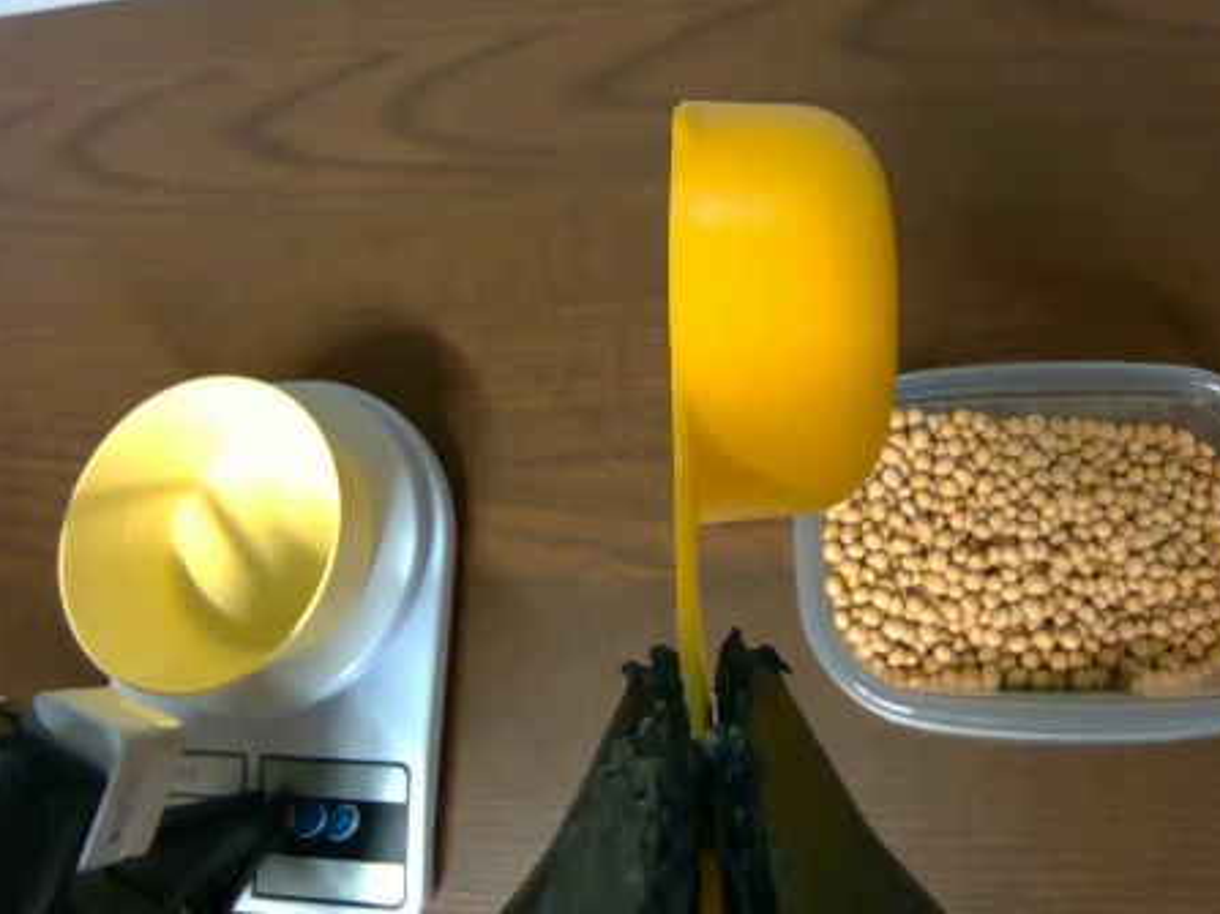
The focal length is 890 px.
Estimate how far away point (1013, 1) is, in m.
0.418
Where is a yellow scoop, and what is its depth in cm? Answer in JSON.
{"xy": [776, 312], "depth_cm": 10.9}
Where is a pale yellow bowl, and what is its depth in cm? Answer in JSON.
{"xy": [216, 522], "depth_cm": 37.4}
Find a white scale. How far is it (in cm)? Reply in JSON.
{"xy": [320, 738], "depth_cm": 35.8}
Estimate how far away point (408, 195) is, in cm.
45.0
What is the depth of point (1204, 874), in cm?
30.9
